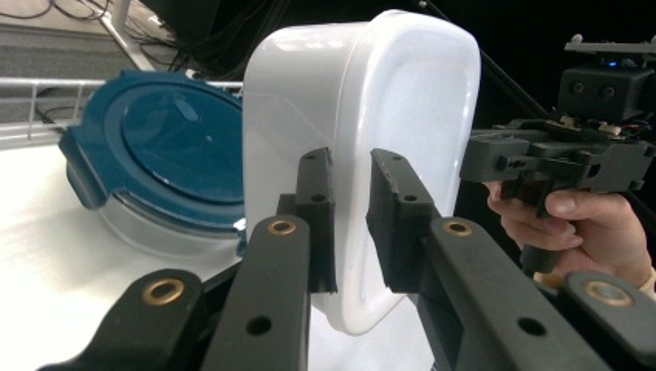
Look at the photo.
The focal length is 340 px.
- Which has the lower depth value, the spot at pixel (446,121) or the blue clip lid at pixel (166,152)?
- The spot at pixel (446,121), it seems.
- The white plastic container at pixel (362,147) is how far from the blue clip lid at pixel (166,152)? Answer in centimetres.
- I'd say 15.3 centimetres.
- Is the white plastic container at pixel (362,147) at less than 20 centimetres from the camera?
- yep
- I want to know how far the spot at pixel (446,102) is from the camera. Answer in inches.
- The spot at pixel (446,102) sits about 6.8 inches away.
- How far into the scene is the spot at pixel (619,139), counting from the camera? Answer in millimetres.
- Maybe 208 millimetres.
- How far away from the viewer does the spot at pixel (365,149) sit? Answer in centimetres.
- Approximately 11.2 centimetres.
